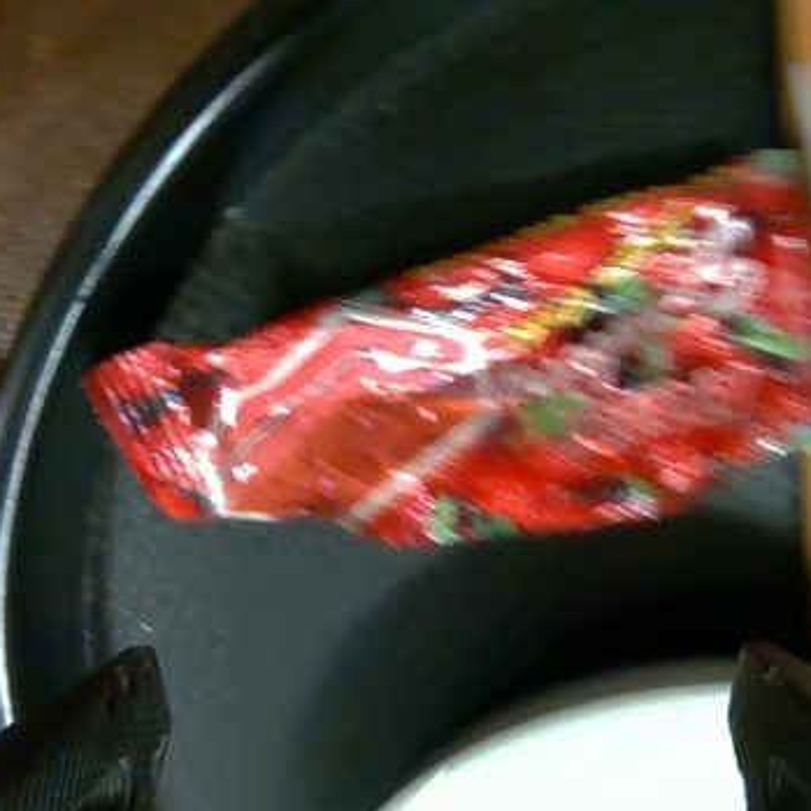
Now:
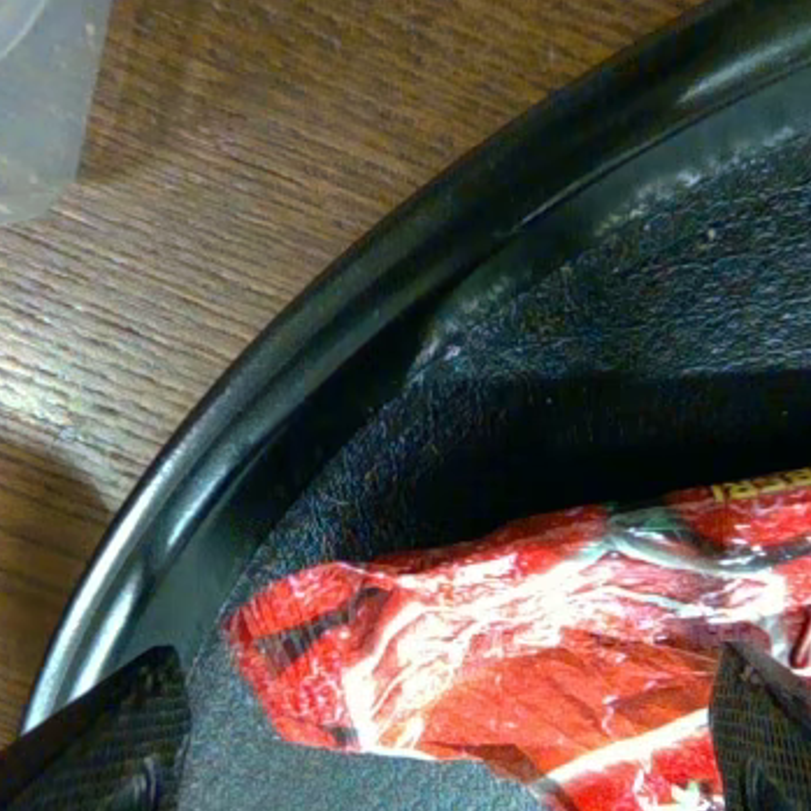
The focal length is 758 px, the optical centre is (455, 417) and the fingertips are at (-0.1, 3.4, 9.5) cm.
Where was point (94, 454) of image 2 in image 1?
[5, 334]
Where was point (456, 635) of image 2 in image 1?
[270, 414]
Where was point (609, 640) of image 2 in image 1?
[376, 404]
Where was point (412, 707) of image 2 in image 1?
[250, 477]
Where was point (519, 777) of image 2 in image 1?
[336, 519]
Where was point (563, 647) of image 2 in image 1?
[346, 415]
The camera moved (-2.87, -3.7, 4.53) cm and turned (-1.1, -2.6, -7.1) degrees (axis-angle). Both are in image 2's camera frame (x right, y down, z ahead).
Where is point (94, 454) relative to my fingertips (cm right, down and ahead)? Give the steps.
In image 1: (5, 334)
Lens distortion: small
With the camera's turn undone = (5, 334) rotated by (1.1, 2.6, 7.1) degrees = (63, 270)
Shift in y = 270 - 454 = -184 px
Pixels from centre = 270 - 417 = -147 px
Depth = (focal length * move down - pixels from centre * move ahead) / shift = (758 * (-3.7) - (-147) * 4.53) / (-184) = (-2804.6 - (-665.91)) / (-184) = -2138.69 / (-184) = 11.6 cm
Right of the camera = (x - centre x) * depth / focal length = (94 - 455) * 11.6 / 758 = -5.5 cm
Down from the camera = (y - centre y) * depth / focal length = (454 - 417) * 11.6 / 758 = 0.6 cm
Offset = (right, down, depth) - fingertips = (-5.5, 0.6, 11.6) - (-0.1, 3.4, 9.5) = (-5.4, -2.8, 2.1) cm
Between the fingers? no
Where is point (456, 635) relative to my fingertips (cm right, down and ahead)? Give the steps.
In image 1: (270, 414)
Lens distortion: small
With the camera's turn undone = (270, 414) rotated by (1.1, 2.6, 7.1) degrees = (309, 379)
Shift in y = 379 - 635 = -256 px
Pixels from centre = 379 - 417 = -38 px
Depth = (focal length * move down - pixels from centre * move ahead) / shift = (758 * (-3.7) - (-38) * 4.53) / (-256) = (-2804.6 - (-172.14)) / (-256) = -2632.46 / (-256) = 10.3 cm
Right of the camera = (x - centre x) * depth / focal length = (456 - 455) * 10.3 / 758 = 0.0 cm
Down from the camera = (y - centre y) * depth / focal length = (635 - 417) * 10.3 / 758 = 3.0 cm
Offset = (right, down, depth) - fingertips = (0.0, 3.0, 10.3) - (-0.1, 3.4, 9.5) = (0.1, -0.4, 0.8) cm
Between the fingers? maybe
